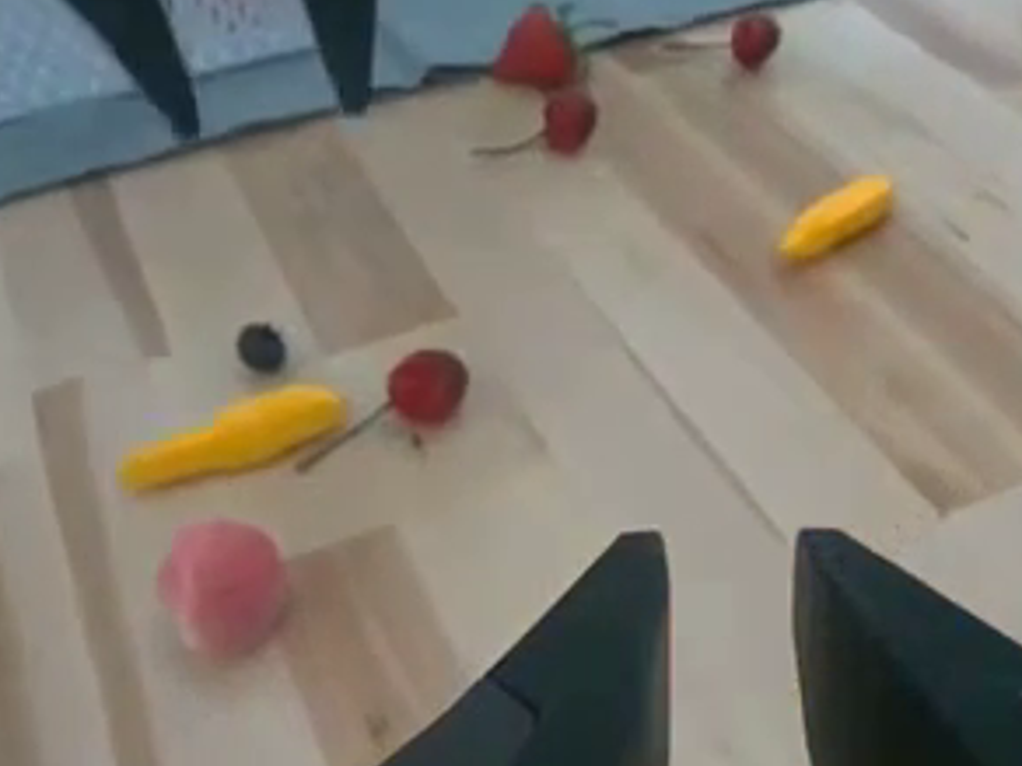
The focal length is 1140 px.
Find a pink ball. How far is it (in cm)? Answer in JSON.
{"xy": [225, 564], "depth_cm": 27.4}
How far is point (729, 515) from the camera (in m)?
0.321
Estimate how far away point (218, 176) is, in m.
0.439
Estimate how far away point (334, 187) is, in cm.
43.5
